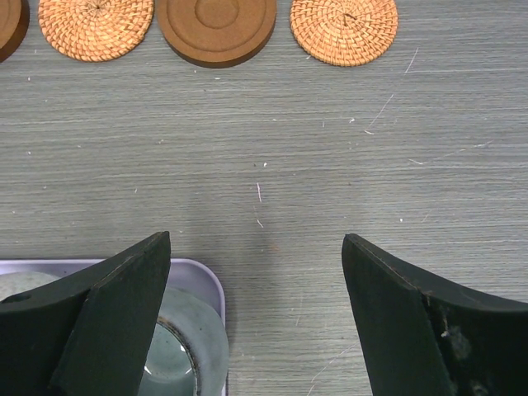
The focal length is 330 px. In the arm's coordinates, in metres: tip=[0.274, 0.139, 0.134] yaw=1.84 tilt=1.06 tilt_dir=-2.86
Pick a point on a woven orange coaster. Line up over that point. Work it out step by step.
Woven orange coaster: at (341, 32)
Where the gripper would land: (260, 251)
Error right in the image ≈ 0.073 m
Error up in the image ≈ 0.194 m
Image right, in the arm's axes = (cos(yaw), sin(yaw)) = (cos(1.84), sin(1.84)) = (-0.266, 0.964)
Image up, in the arm's axes = (-sin(yaw), cos(yaw)) = (-0.964, -0.266)
Move = error right × image right + error up × image up = 0.073 × (-0.266, 0.964) + 0.194 × (-0.964, -0.266) = (-0.206, 0.019) m
Target = tip + move = (0.274, 0.139) + (-0.206, 0.019) = (0.068, 0.158) m
Distance to move = √((-0.206)² + 0.019²) = 0.207 m
Lined up before moving (within 0.02 m)? 0.207 ≥ 0.02, so no
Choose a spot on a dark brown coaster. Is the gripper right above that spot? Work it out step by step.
Dark brown coaster: at (213, 33)
Where the gripper would land: (260, 251)
Error right in the image ≈ -0.042 m
Error up in the image ≈ 0.192 m
Image right, in the arm's axes = (cos(yaw), sin(yaw)) = (cos(1.84), sin(1.84)) = (-0.266, 0.964)
Image up, in the arm's axes = (-sin(yaw), cos(yaw)) = (-0.964, -0.266)
Move = error right × image right + error up × image up = -0.042 × (-0.266, 0.964) + 0.192 × (-0.964, -0.266) = (-0.174, -0.092) m
Target = tip + move = (0.274, 0.139) + (-0.174, -0.092) = (0.100, 0.047) m
Distance to move = √((-0.174)² + (-0.092)²) = 0.197 m
Lined up (within 0.02 m)? 0.197 ≥ 0.02, so no
